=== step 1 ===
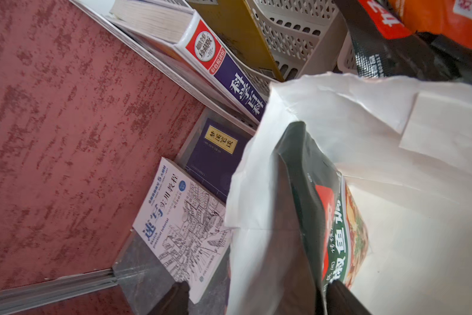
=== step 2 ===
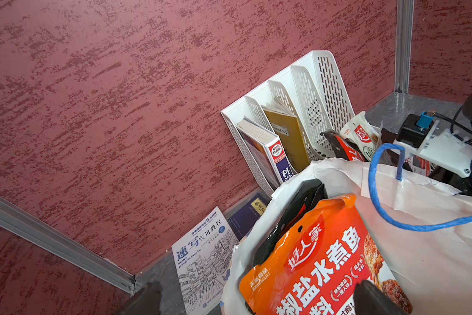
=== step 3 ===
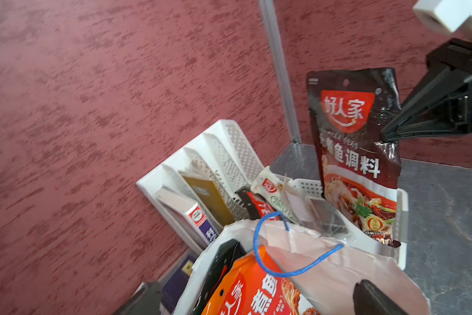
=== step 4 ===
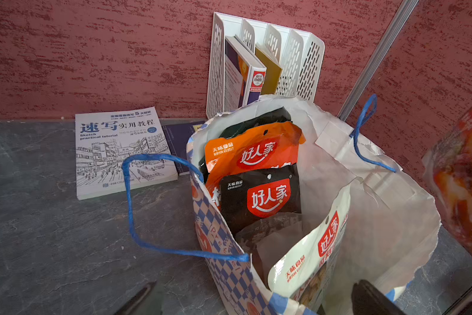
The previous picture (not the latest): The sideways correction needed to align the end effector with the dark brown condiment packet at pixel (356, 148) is thirteen centimetres right.
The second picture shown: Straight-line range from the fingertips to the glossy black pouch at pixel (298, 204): eighteen centimetres.
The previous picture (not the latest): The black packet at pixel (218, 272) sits thirty centimetres from the camera.
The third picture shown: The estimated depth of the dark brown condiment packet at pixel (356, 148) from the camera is twenty-six centimetres.
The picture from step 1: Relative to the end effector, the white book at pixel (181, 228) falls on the left.
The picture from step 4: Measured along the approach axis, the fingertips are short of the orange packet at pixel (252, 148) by twenty-one centimetres.
